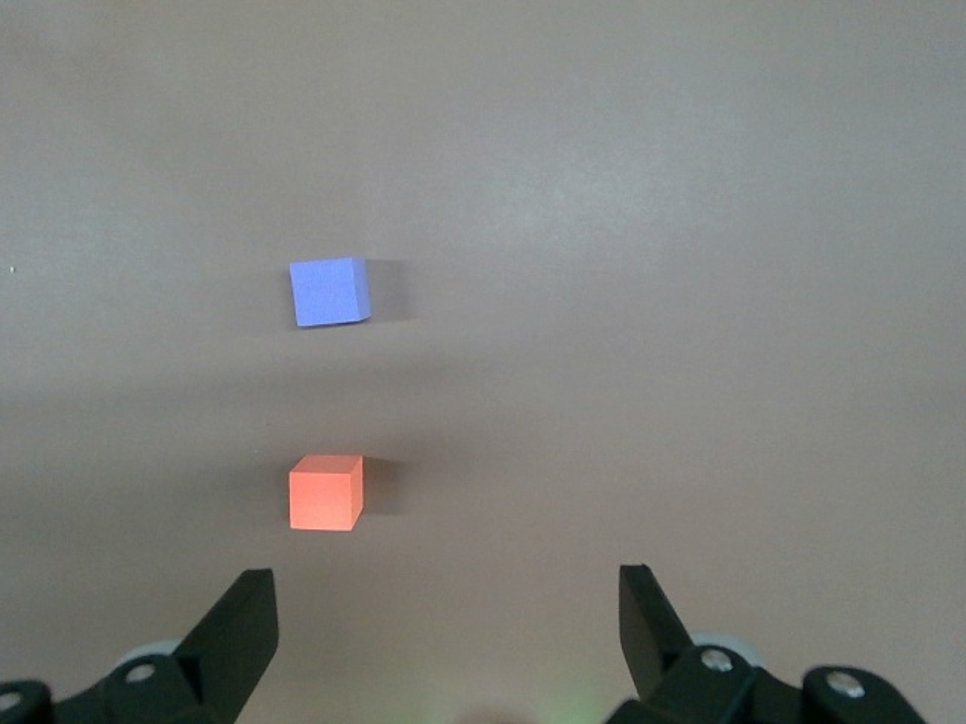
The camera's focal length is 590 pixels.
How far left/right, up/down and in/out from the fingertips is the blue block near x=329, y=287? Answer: 13 centimetres to the left, 9 centimetres up, 40 centimetres forward
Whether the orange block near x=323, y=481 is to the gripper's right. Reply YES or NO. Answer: NO
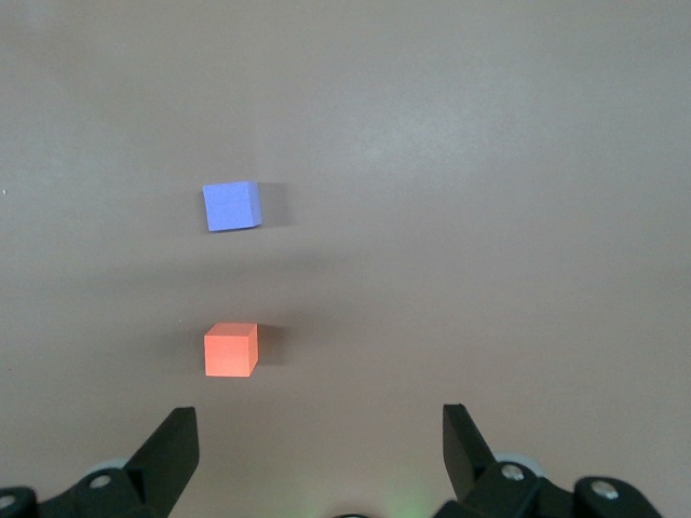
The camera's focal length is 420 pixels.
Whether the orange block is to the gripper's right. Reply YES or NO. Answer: NO
